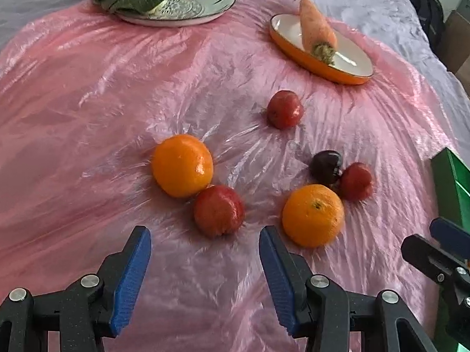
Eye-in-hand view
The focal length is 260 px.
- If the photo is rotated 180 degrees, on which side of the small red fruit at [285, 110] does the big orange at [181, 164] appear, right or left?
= right
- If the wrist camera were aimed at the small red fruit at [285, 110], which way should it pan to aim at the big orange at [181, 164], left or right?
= left
